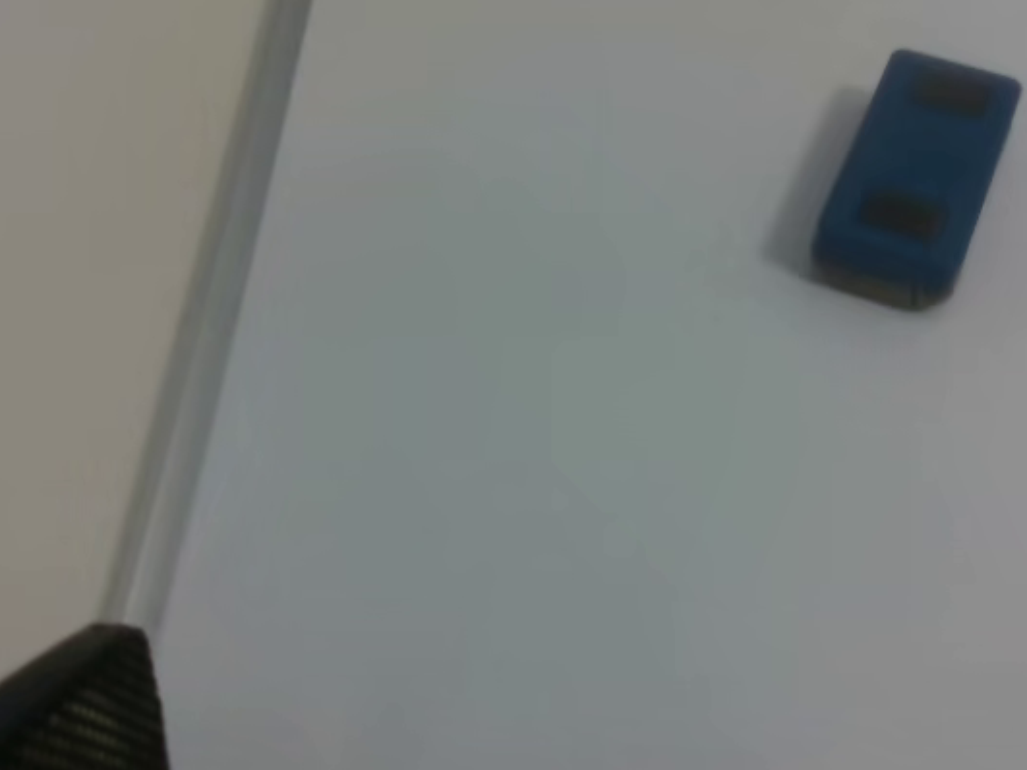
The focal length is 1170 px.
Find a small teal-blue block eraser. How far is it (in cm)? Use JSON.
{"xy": [917, 177], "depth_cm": 44.7}
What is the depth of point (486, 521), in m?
0.421
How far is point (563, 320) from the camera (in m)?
0.457
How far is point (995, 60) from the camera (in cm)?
50.5
